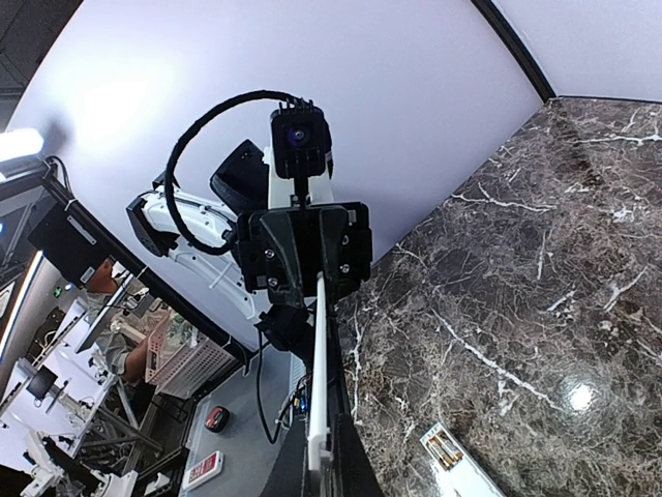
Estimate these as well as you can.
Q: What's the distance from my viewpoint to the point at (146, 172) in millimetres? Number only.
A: 714
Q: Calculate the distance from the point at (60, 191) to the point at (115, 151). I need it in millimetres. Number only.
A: 188
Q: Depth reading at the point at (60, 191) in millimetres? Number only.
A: 698
